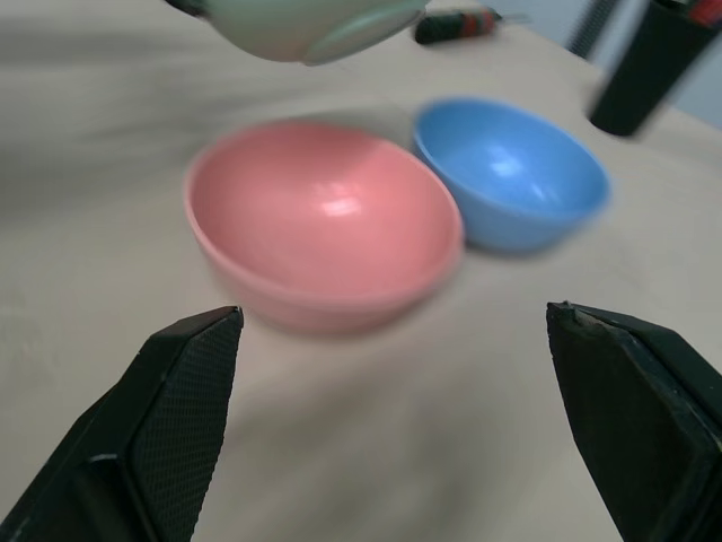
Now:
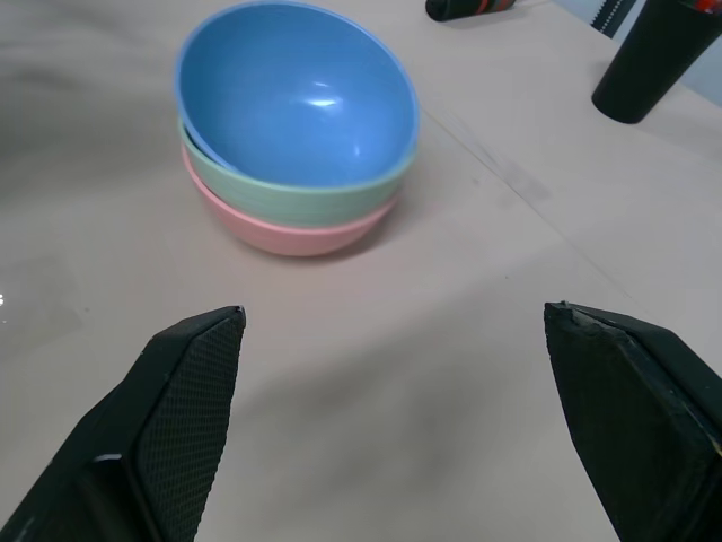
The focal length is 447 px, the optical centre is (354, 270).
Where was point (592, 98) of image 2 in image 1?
[587, 115]
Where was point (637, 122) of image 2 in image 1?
[634, 134]
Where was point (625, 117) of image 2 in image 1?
[622, 131]
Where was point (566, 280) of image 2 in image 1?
[604, 295]
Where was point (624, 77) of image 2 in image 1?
[619, 91]
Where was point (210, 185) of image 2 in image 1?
moved
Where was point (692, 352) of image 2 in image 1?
on the gripper
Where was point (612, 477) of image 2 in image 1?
on the gripper
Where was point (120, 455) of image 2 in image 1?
on the gripper
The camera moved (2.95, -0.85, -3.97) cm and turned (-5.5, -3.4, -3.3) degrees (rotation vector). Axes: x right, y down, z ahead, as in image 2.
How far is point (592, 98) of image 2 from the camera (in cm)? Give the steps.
Match in image 1: (587, 115)
Lens distortion: small
Corrected for the turn = (587, 115) rotated by (5.5, 3.4, 3.3) degrees = (642, 74)
Shift in x = 642 - 592 = 50 px
Pixels from centre = 642 - 354 = 288 px
Depth = (focal length * move right - pixels from centre * move ahead) / shift = (447 * 2.95 - 288 * (-3.97)) / 50 = (1318.65 - (-1143.36)) / 50 = 2462.01 / 50 = 49.2 cm
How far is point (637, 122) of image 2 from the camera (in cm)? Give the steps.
Match in image 1: (634, 134)
Lens distortion: small
Corrected for the turn = (634, 134) rotated by (5.5, 3.4, 3.3) degrees = (692, 97)
Shift in x = 692 - 637 = 55 px
Pixels from centre = 692 - 354 = 338 px
Depth = (focal length * move right - pixels from centre * move ahead) / shift = (447 * 2.95 - 338 * (-3.97)) / 55 = (1318.65 - (-1341.86)) / 55 = 2660.51 / 55 = 48.4 cm
